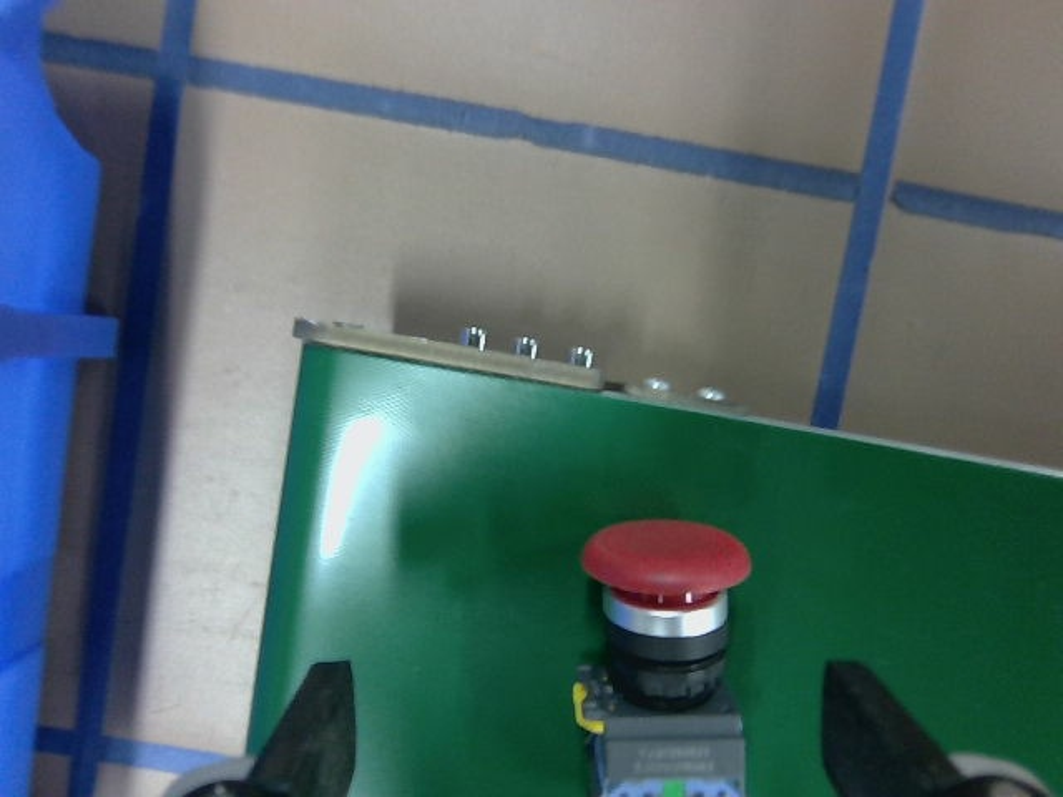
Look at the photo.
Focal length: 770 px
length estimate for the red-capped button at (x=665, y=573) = 4.3 cm
